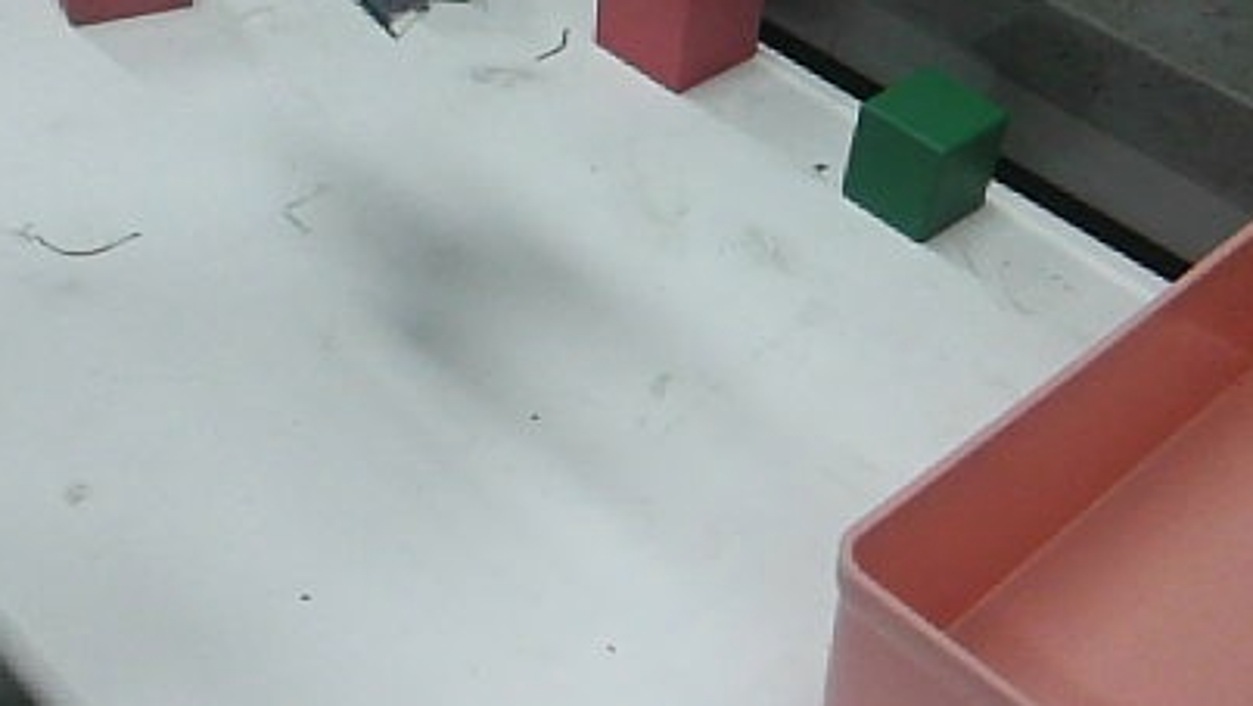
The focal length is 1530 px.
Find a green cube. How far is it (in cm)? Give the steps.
Location: (931, 132)
Edge pixels: (884, 218), (963, 84)
Apparent span = √((963 - 884)² + (218 - 84)²) = 156 px
True span ≈ 6.7 cm
Distance from the camera = focal length · true span / apparent span = 1530 · 6.7 / 156 = 65.7 cm
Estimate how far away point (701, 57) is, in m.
0.75
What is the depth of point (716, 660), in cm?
52.8
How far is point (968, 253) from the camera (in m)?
0.69
